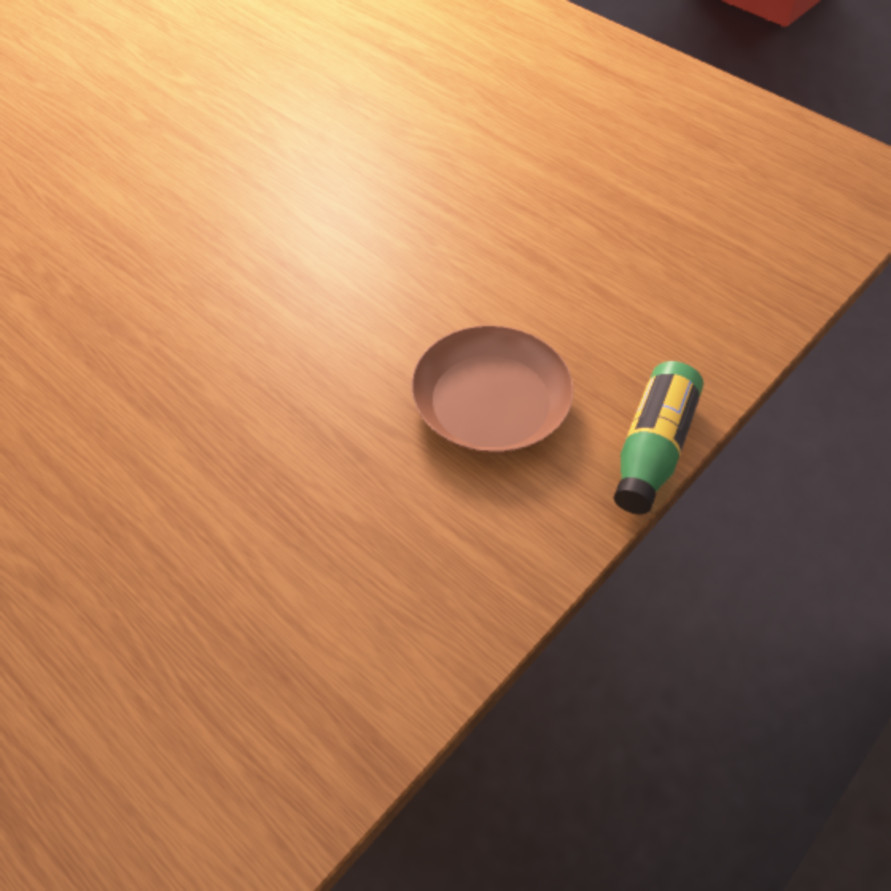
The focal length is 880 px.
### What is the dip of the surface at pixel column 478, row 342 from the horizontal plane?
Around 47 deg.

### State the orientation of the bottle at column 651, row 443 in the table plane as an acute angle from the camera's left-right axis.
Around 66 deg.

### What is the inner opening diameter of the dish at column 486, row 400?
Around 0.135 m.

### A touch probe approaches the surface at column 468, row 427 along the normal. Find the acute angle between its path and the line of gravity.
Around 0 deg.

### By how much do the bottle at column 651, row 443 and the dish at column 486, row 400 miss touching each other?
Around 0.052 m.

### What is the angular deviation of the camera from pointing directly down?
Around 36 deg.

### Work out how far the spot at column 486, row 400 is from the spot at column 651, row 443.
Around 0.152 m.

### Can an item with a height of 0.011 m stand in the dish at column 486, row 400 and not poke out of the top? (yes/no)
Yes.

